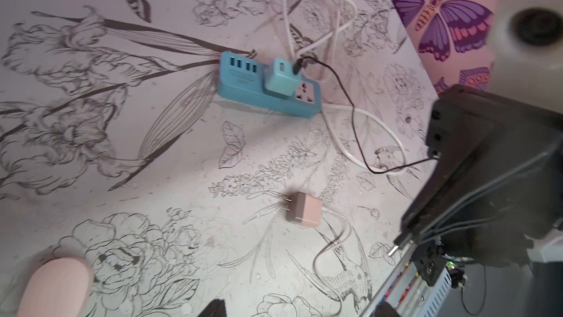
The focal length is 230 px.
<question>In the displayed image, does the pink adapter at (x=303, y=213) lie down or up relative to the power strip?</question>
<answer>down</answer>
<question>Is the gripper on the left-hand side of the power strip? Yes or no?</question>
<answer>No</answer>
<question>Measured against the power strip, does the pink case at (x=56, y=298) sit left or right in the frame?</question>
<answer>left</answer>
